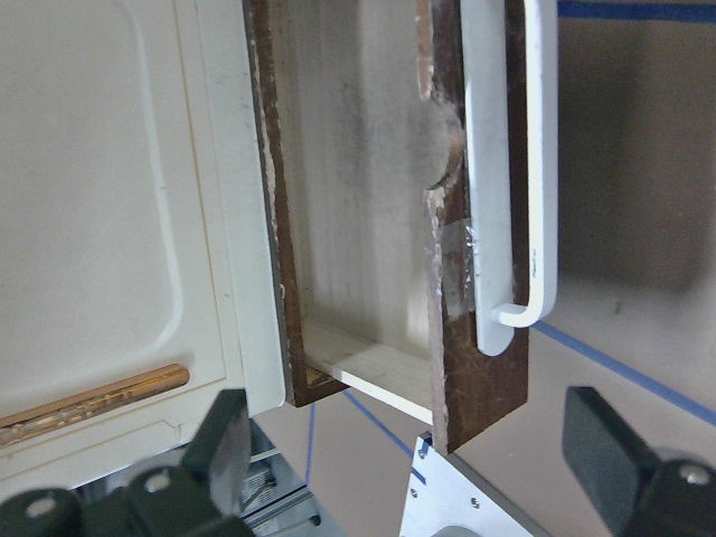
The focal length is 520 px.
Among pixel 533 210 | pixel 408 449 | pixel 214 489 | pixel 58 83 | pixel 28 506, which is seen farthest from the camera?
pixel 408 449

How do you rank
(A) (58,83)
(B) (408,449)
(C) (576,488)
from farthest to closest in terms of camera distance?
1. (B) (408,449)
2. (C) (576,488)
3. (A) (58,83)

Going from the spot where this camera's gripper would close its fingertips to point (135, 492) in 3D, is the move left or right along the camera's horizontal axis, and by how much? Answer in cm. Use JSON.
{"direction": "left", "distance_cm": 5.3}

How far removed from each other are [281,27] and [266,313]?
17.4cm

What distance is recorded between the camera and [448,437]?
0.257 m

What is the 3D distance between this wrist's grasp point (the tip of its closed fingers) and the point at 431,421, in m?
0.135

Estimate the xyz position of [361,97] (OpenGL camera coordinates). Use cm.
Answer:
(-0.3, 10.2, -31.5)

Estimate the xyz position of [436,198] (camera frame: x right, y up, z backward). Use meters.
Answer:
(0.031, 0.030, -0.230)

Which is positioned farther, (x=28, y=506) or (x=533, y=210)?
(x=533, y=210)

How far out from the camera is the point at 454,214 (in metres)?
0.236

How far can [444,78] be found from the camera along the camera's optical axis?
0.720ft

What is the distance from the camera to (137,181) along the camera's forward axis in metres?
0.282

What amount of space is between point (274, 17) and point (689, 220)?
0.926 ft

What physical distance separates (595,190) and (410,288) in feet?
0.516

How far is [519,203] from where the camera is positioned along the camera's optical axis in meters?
0.248

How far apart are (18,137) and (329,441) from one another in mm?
647

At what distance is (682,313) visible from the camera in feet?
1.127

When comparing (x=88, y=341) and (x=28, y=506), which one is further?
(x=88, y=341)

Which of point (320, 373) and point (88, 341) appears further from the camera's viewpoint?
point (320, 373)

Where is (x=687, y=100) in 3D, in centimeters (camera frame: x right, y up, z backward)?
(19.2, 10.0, -31.3)

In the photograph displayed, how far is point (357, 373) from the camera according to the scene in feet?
1.089

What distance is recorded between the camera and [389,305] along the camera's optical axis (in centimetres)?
34.5

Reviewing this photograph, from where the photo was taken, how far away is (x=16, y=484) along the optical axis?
0.266 meters

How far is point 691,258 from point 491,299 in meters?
0.167

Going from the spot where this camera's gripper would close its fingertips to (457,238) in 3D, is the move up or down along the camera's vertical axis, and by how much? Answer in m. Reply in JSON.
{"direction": "up", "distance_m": 0.051}

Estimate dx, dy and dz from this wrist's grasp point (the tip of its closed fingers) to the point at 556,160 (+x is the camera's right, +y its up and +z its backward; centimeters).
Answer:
(6.9, 8.4, -6.2)

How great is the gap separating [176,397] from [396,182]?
0.183 meters
